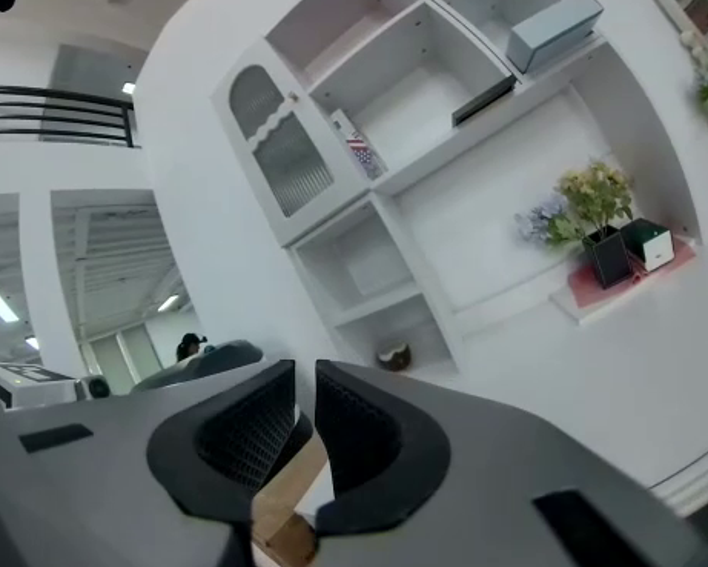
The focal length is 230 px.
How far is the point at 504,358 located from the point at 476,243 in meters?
0.332

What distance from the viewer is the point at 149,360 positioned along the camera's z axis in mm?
4752

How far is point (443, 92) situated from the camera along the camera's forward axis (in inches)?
22.28

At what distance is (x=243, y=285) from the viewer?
3.551 ft

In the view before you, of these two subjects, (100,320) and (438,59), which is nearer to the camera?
(438,59)

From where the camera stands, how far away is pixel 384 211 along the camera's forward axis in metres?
0.517

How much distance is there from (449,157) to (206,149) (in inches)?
46.45

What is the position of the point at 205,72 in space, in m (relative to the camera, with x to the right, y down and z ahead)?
(-0.812, -1.183, 0.807)

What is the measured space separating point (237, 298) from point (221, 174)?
0.660 m

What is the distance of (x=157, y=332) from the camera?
5006 millimetres

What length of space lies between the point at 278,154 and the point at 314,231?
0.243m

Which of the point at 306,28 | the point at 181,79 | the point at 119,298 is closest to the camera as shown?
the point at 306,28

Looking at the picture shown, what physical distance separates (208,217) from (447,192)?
1162mm

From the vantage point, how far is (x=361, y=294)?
33.59 inches

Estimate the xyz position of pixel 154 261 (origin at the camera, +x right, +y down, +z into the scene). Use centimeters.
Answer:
(-303.5, -22.7, 276.0)

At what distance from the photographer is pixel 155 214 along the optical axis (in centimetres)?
183.1

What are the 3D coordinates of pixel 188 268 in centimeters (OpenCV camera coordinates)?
(-106.5, -6.9, 126.6)

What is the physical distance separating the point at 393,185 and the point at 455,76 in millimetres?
426

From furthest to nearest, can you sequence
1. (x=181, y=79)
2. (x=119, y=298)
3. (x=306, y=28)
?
(x=119, y=298) > (x=181, y=79) > (x=306, y=28)

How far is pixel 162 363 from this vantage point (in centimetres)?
510.4

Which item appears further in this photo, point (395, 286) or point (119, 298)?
point (119, 298)

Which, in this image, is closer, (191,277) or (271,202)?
(271,202)

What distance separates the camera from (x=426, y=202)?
2.284 feet
